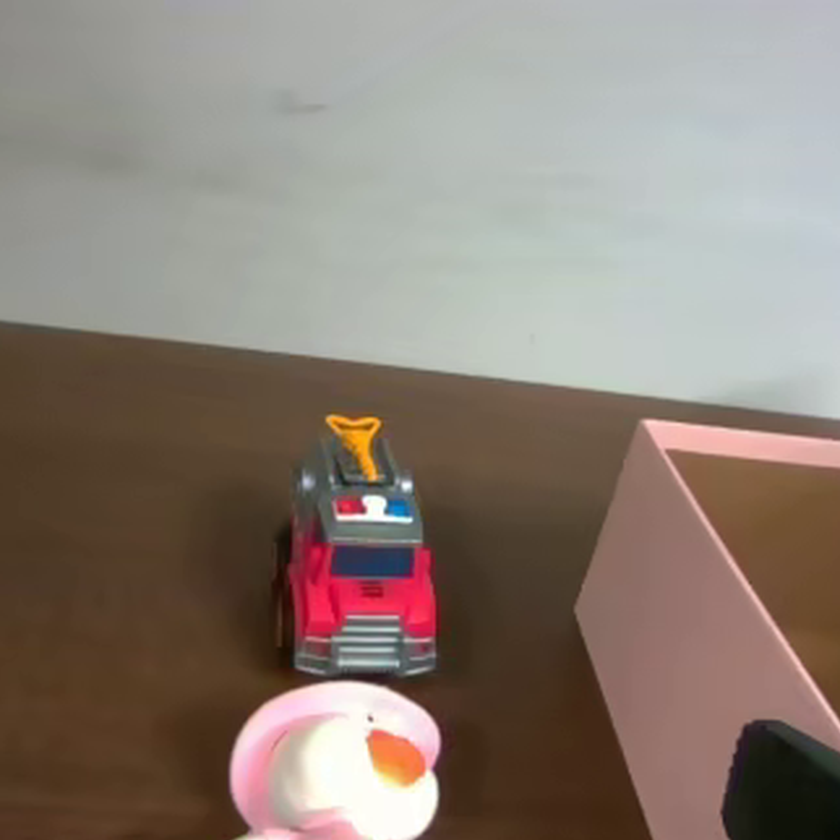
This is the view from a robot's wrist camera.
Operator: With 30 cm more along my pointing direction, would I still be short of the toy truck seen at (350, 559)?
[1] No [2] Yes
Robot: [1]
Operator: How far ahead along the tool axis is the pale toy seen at (340, 742) from the TCP?
[1] 4.0 cm [2] 2.3 cm [3] 6.9 cm [4] 12.0 cm
Robot: [4]
Operator: Sideways distance, fingertips to the toy truck seen at (350, 559)?
Robot: right by 0.7 cm
Operator: side-to-side offset of the pale toy seen at (340, 742) from fingertips
Robot: right by 0.3 cm
